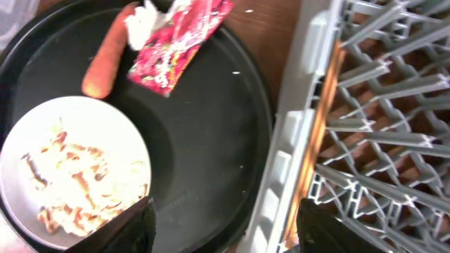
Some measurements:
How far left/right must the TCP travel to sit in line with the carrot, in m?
Left: 0.147 m
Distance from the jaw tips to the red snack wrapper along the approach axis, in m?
Approximately 0.201 m
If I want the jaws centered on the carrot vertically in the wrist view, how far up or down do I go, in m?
Up: 0.009 m
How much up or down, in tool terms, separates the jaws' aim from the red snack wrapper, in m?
Up: 0.043 m
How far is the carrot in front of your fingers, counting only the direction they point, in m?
Approximately 0.193 m
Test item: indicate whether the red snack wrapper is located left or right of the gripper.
Left
